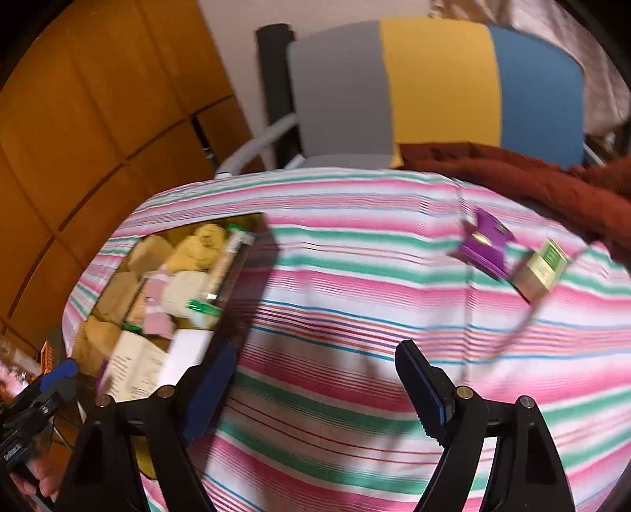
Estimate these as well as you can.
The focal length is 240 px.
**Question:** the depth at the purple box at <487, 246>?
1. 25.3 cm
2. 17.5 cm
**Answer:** 2. 17.5 cm

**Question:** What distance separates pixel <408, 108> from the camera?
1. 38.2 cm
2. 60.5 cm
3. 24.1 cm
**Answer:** 2. 60.5 cm

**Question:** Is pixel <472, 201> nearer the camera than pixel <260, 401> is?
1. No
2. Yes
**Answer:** 1. No

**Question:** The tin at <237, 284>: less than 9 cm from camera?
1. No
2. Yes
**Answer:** 1. No

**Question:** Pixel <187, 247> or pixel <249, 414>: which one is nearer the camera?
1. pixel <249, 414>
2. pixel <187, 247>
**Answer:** 1. pixel <249, 414>

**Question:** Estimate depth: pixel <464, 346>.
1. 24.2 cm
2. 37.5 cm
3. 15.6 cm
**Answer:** 3. 15.6 cm

